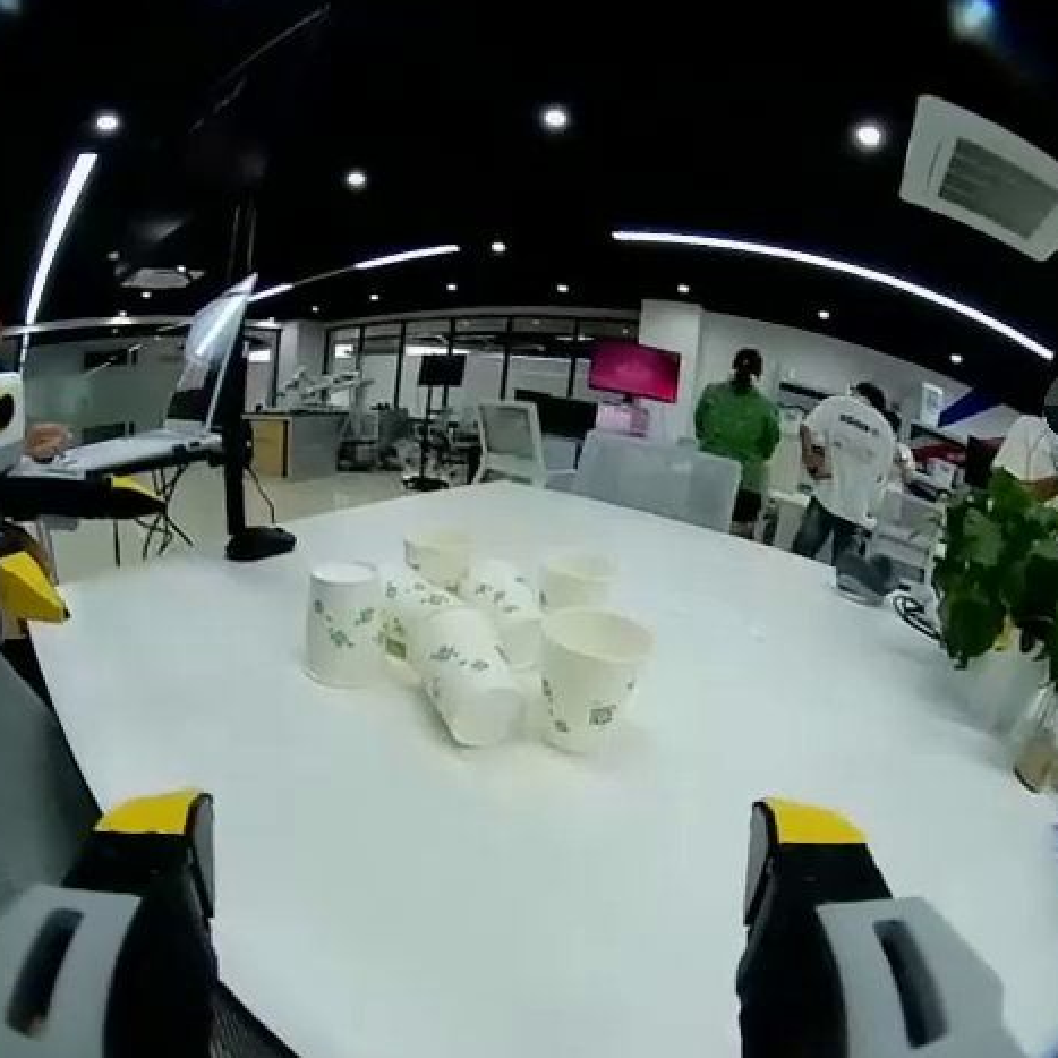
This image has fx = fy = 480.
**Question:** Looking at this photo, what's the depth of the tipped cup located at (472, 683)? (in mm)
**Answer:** Roughly 293 mm.

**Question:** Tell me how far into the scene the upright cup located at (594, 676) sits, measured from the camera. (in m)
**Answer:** Roughly 0.277 m.

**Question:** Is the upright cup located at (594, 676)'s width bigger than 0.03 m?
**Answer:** yes

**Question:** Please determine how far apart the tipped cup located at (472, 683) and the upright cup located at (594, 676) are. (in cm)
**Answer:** approx 7.6 cm

